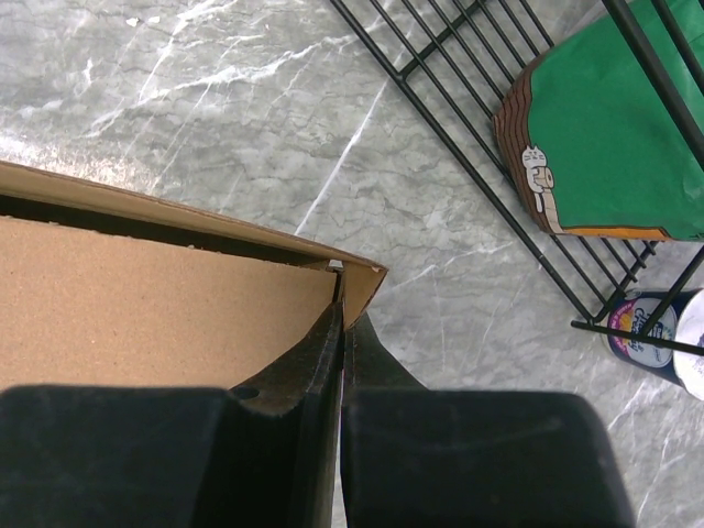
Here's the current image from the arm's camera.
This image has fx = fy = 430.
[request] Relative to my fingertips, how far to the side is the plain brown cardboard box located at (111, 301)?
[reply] 7.1 cm left
